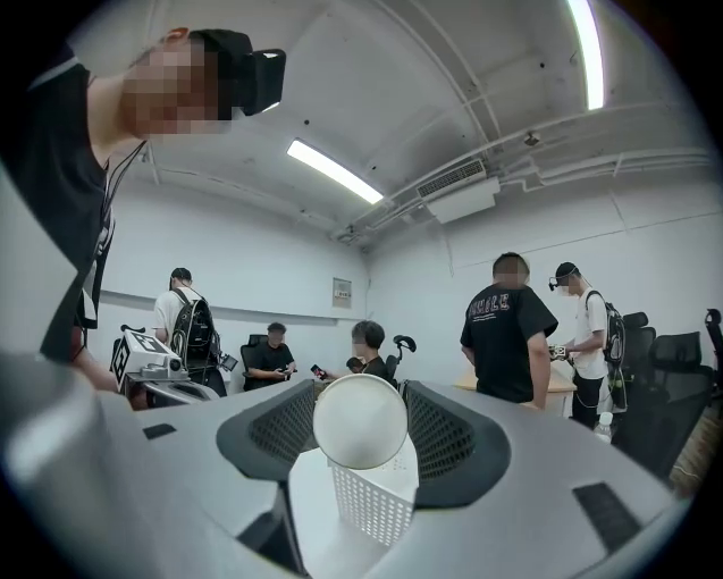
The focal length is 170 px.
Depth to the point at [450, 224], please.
About 268.6 cm.

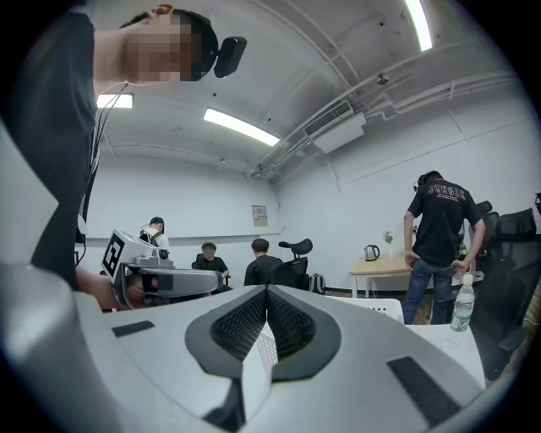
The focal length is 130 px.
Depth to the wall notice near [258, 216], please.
About 337.4 cm.

